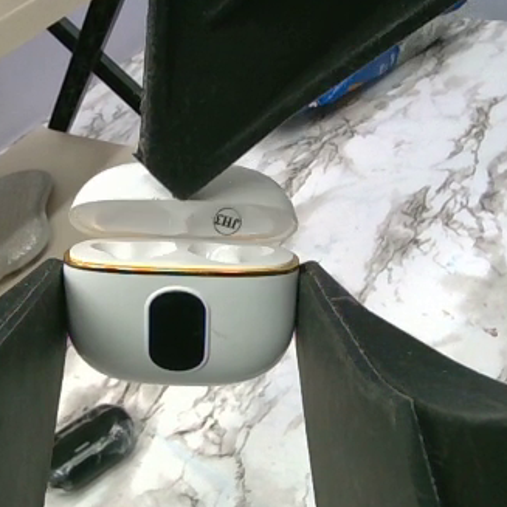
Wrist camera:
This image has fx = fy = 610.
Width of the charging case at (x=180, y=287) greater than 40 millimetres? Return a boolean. true
